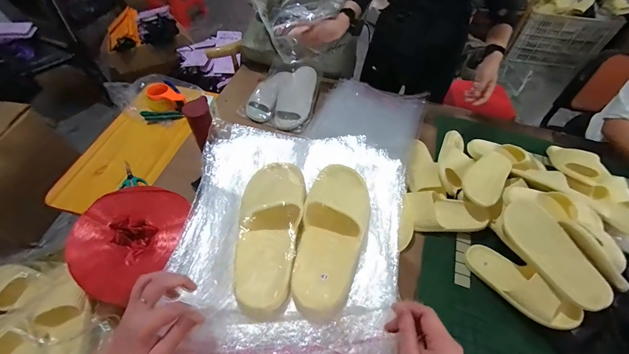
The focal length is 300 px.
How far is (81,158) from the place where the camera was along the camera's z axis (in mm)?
950

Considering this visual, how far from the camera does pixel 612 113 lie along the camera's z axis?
1.06 metres

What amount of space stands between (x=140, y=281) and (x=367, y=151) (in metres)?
0.44

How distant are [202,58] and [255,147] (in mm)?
1117

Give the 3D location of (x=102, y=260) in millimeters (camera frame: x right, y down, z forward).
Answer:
(-446, 175, 621)

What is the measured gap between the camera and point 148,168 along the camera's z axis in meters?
0.97

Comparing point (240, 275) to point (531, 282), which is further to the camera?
point (531, 282)

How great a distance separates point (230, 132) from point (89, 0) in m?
2.04

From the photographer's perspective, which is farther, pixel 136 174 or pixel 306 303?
pixel 136 174

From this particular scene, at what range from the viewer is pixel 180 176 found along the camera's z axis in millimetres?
1010

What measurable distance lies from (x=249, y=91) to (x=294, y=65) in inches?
8.39

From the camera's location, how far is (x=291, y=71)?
1102 mm

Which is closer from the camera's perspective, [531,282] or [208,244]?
[208,244]

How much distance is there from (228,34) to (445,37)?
1048 mm

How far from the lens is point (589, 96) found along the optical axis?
1367mm

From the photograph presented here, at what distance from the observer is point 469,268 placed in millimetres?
771

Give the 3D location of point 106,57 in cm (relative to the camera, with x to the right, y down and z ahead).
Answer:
(-130.6, -74.9, 185.1)

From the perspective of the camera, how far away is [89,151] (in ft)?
3.17

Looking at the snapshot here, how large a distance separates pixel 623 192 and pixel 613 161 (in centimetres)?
19.4

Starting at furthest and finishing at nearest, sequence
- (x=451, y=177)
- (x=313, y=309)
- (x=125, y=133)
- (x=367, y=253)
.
(x=125, y=133) → (x=451, y=177) → (x=367, y=253) → (x=313, y=309)

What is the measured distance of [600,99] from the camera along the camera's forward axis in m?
1.32

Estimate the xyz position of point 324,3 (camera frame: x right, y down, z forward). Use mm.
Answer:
(42, -707, 1206)

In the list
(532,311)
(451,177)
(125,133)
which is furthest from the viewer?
(125,133)
